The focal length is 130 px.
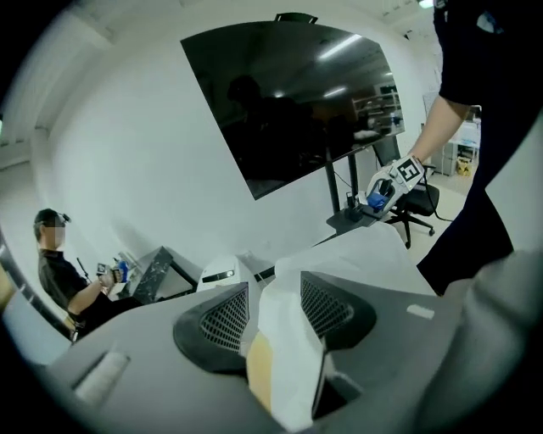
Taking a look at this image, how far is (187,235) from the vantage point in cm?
89.1

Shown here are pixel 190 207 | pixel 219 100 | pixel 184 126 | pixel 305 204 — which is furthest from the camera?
pixel 305 204

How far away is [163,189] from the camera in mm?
724

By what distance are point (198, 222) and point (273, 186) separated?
2.322ft

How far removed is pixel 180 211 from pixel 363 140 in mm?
1231

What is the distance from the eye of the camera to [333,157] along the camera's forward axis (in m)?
0.524

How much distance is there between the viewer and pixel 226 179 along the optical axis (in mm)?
828

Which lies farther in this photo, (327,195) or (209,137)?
(327,195)

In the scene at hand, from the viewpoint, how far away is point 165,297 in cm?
96.5

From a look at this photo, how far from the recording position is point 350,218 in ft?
2.359

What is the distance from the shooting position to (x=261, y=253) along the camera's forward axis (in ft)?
3.717

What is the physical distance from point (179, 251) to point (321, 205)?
1.303 metres

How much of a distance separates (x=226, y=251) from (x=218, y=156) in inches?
29.66

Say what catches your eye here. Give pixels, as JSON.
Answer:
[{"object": "cloth", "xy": [289, 339]}]

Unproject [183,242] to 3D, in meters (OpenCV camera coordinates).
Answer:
(-0.734, 0.248, 0.906)

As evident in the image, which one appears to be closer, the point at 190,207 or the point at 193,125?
the point at 193,125

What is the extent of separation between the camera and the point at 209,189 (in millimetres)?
821

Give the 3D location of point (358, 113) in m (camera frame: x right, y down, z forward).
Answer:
(0.411, -0.486, 0.465)
